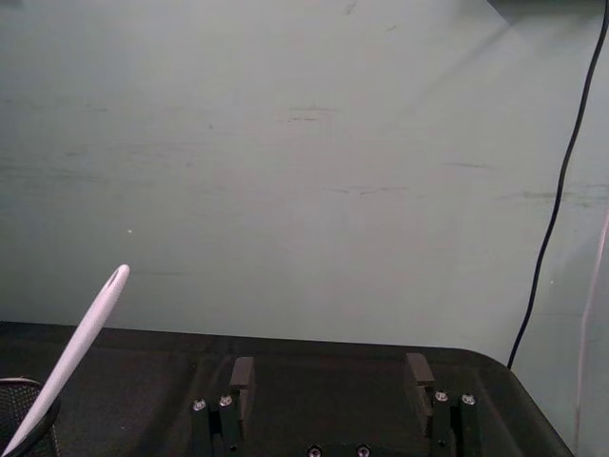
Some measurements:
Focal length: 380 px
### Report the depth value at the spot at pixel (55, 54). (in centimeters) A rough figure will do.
Estimated at 68 centimeters.

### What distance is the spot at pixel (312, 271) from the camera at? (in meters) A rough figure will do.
Looks like 0.78 meters.

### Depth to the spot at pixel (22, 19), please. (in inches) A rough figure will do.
Its depth is about 26 inches.

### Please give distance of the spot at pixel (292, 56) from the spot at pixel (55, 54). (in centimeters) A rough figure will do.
I get 44 centimeters.

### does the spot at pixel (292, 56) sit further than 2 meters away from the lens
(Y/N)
N

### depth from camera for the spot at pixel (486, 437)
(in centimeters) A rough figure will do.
34 centimeters from the camera.

